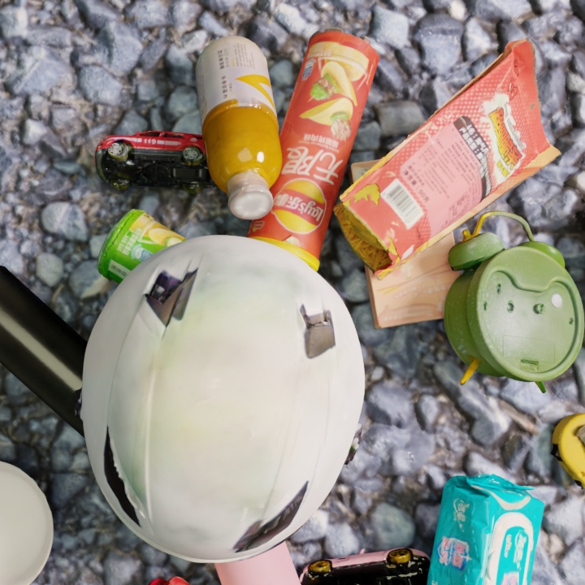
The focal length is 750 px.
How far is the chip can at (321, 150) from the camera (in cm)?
68.1
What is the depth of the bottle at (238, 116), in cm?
65.7
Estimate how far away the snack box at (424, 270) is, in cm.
69.7
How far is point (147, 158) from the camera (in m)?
0.678
